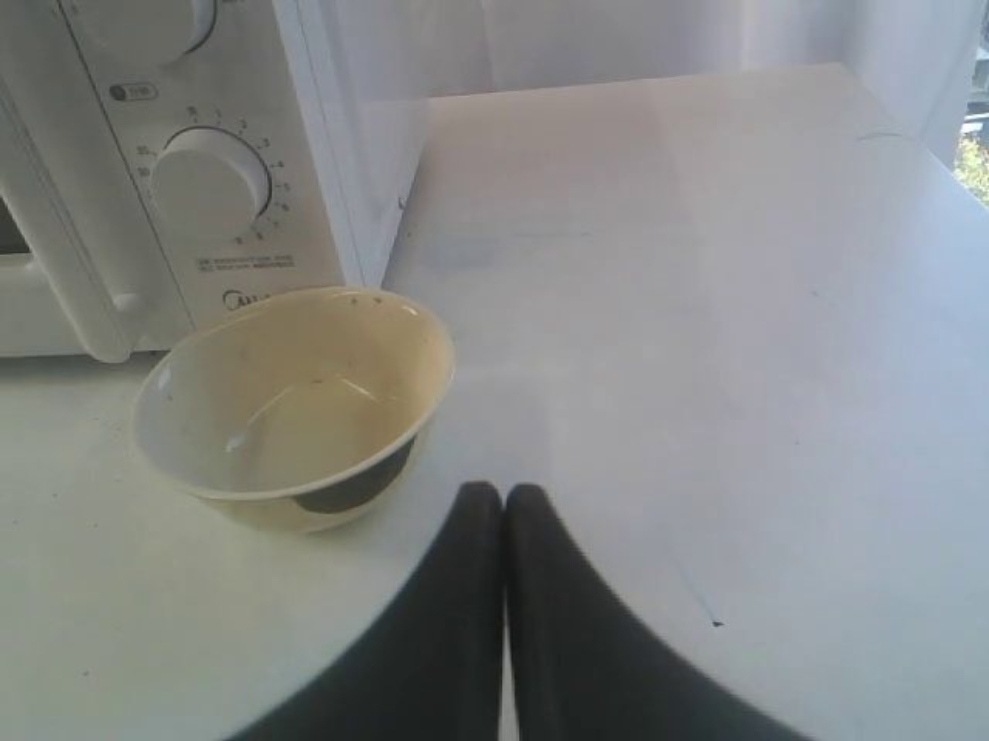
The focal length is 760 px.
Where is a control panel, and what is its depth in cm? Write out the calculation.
Location: (234, 172)
Edge pixels: (130, 167), (301, 112)
Span in pixels = sqrt((301 - 130)^2 + (167 - 112)^2) = 180 px
True span: about 7.6 cm
Depth = focal length * true span / span in pixels = 760 * 7.6 / 180 = 32.1 cm
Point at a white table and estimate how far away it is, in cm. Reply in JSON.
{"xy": [742, 307], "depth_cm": 40.3}
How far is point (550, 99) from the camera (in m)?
0.676
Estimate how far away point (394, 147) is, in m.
0.487
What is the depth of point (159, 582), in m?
0.292
